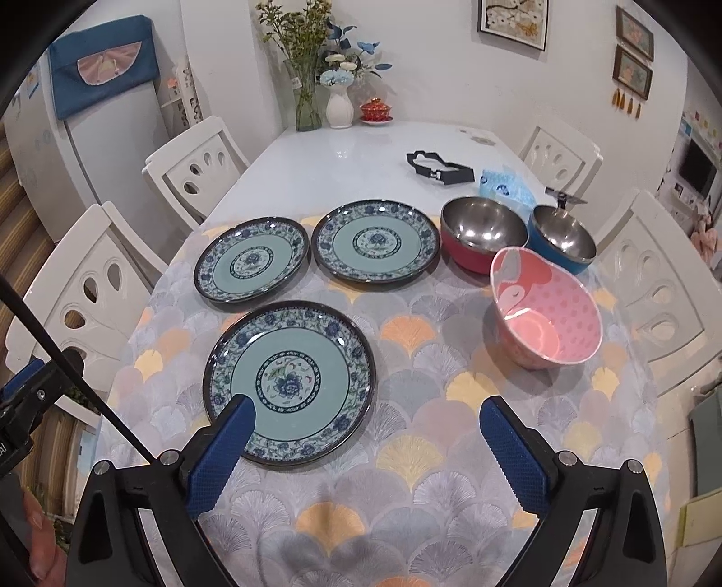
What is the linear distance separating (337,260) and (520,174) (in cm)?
58.4

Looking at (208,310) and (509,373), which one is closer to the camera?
(509,373)

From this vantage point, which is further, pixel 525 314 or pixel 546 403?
pixel 525 314

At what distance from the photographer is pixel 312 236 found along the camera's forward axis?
1.214ft

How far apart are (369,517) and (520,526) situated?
142mm

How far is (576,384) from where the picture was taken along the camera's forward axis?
0.244 meters

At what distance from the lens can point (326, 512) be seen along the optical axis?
0.195 meters

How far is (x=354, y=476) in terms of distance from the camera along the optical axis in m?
0.215

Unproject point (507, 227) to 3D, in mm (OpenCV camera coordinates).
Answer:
(197, -127, 329)

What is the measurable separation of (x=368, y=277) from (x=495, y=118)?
968 mm

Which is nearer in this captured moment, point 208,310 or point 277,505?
point 277,505

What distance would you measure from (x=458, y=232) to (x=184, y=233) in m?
0.599

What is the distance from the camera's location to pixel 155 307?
0.328 metres

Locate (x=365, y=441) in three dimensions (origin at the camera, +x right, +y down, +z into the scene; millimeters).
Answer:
(2, 108, 234)

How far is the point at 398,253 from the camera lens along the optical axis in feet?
1.192

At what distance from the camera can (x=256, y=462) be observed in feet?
0.681

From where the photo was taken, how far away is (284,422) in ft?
0.792
